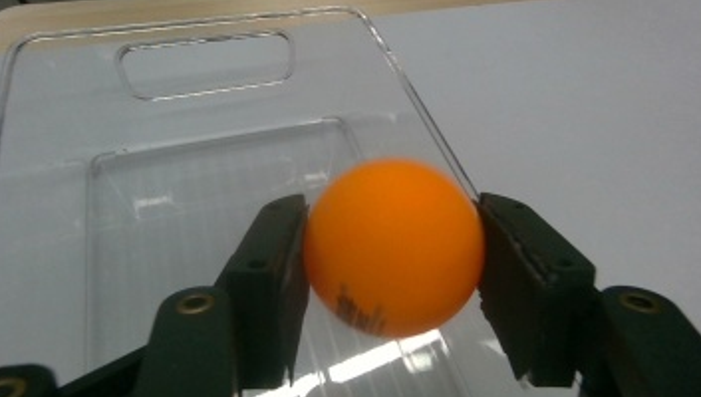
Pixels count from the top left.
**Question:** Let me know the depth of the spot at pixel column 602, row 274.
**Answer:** Roughly 23.4 cm

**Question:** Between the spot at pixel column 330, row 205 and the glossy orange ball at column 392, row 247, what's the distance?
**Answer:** Roughly 1.6 cm

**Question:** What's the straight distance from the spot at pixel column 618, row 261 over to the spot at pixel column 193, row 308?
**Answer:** Roughly 24.6 cm

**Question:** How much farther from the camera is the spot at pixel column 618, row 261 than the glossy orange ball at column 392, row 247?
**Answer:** Roughly 16.2 cm

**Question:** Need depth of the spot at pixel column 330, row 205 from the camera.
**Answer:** Roughly 8.6 cm

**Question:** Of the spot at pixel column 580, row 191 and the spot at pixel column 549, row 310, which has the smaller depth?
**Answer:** The spot at pixel column 549, row 310

